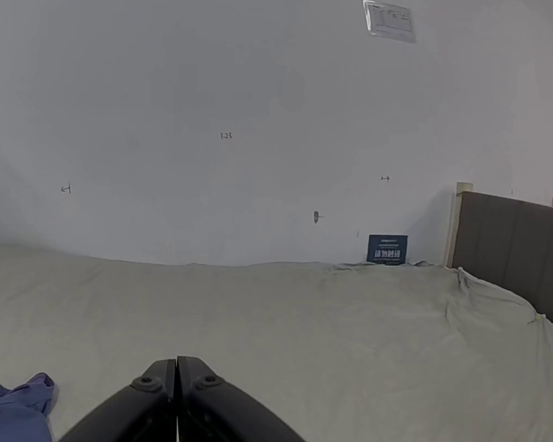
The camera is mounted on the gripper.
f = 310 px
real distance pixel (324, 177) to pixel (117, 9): 1048 millimetres.
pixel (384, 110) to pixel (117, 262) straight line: 1155 millimetres.
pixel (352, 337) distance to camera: 646 millimetres.
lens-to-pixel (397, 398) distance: 456 millimetres.
